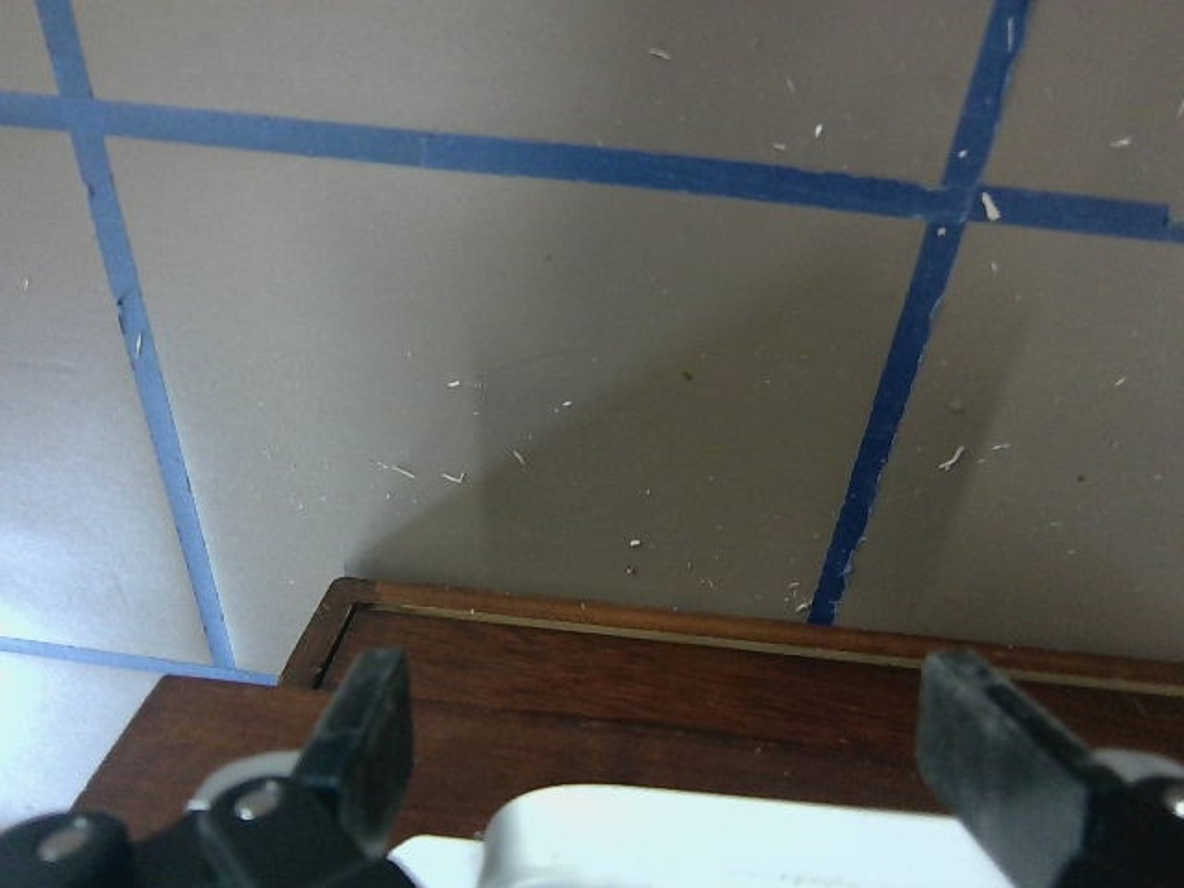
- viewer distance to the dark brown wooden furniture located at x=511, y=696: 287 millimeters
